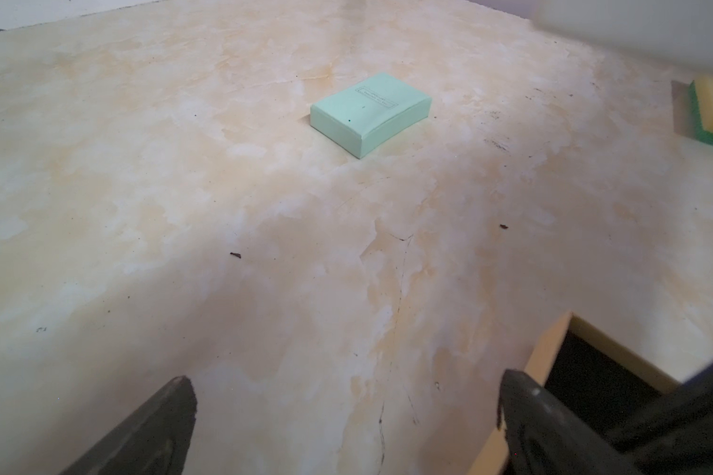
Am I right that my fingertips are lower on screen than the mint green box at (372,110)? Yes.
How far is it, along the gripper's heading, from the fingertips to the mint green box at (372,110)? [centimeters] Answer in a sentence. Ignoring sideways offset, the mint green box at (372,110) is ahead of the fingertips along the approach axis by 17.0 centimeters.
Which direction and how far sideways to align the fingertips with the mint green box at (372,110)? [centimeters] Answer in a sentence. The TCP must translate sideways to align with the mint green box at (372,110), by 2.1 centimeters to the right.
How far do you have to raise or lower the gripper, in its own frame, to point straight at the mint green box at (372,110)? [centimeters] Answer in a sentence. For the arm to point straight at the mint green box at (372,110), its up/down shift in the end effector's frame is 4.8 centimeters up.
